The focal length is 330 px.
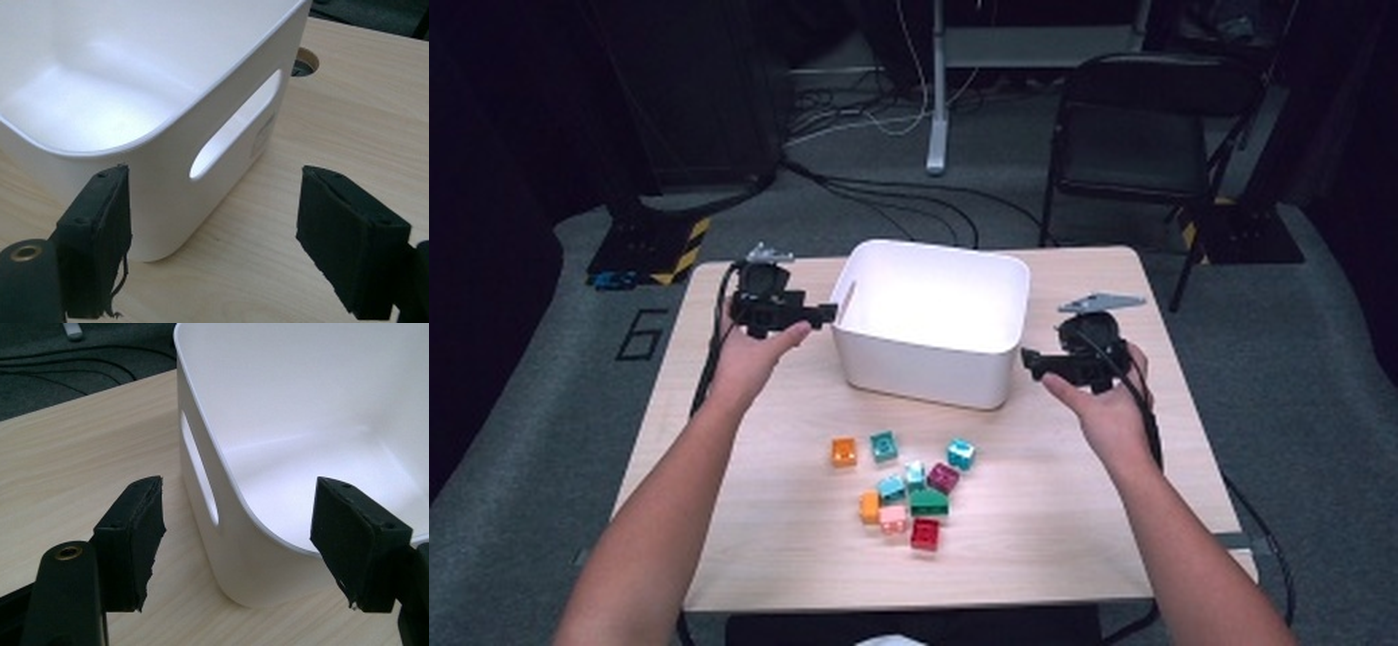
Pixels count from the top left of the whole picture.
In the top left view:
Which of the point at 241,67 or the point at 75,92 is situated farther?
the point at 75,92

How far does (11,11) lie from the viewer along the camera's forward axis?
277 mm

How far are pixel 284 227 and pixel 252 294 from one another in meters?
0.056

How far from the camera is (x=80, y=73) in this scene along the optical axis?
1.095 feet

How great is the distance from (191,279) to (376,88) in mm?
258

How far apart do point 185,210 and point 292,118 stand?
0.538 ft

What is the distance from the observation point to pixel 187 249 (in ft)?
0.793

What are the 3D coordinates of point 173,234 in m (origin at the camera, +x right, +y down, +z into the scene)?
(-0.026, 0.046, 0.205)

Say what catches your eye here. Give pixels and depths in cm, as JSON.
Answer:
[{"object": "bin", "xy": [168, 206], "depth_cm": 17.4}]

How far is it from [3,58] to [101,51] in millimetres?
93

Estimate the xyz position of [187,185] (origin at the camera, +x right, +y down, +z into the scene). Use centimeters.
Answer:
(-1.5, 1.3, 17.8)

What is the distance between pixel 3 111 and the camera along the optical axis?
30.3cm

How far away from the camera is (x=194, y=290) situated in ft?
0.742

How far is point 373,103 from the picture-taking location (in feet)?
1.079

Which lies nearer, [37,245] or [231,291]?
[37,245]

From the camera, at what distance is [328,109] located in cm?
32.4

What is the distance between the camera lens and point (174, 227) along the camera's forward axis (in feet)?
0.654

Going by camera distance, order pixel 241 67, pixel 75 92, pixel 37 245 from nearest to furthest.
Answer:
pixel 37 245 < pixel 241 67 < pixel 75 92
